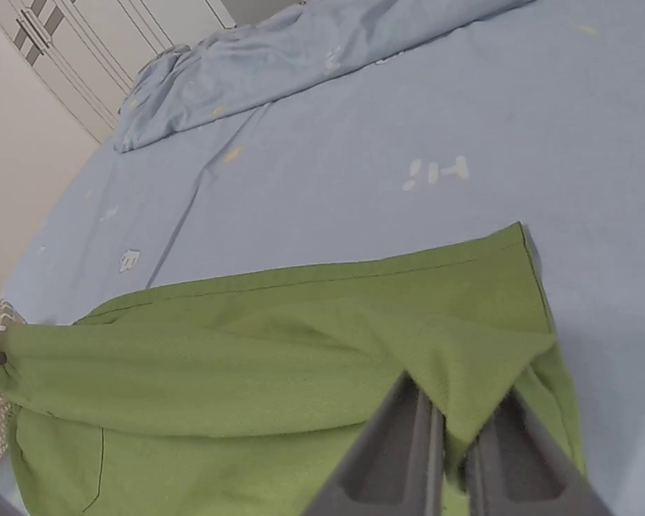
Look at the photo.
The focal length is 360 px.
Operator: depth of the point at (136, 231)
Reply in plain English.
Robot: I'd say 50.7 cm.
Operator: At what distance from the camera does the point at (593, 141) appear? Reply in plain English.
Robot: The point at (593, 141) sits about 17.9 cm away.
Operator: Quick check: how far is the point at (173, 190) from the point at (582, 423)? Reply in plain English.
Robot: Around 52.9 cm, point to point.
Operator: How much distance lies between the point at (593, 141) and the point at (310, 72), point to point? Reply in plain English.
Robot: The distance is about 39.5 cm.
Operator: Determine whether the point at (173, 190) is located at a distance greater than 20 cm from the camera. Reply YES or NO.
Robot: YES.
Operator: The point at (582, 423) — depth? Reply in plain English.
Robot: It's about 12.3 cm away.
